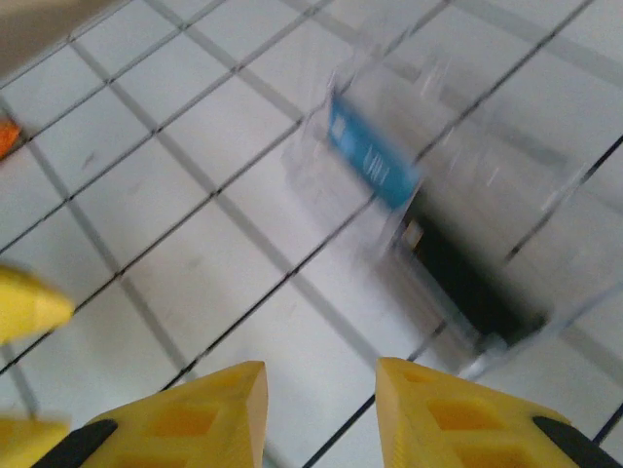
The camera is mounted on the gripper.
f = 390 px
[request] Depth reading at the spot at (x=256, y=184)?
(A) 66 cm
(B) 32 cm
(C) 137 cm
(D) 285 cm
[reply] B
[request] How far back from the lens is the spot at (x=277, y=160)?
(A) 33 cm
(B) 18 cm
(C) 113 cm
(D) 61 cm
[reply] A
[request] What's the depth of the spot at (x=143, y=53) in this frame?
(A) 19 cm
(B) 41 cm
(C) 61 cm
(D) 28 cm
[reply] B
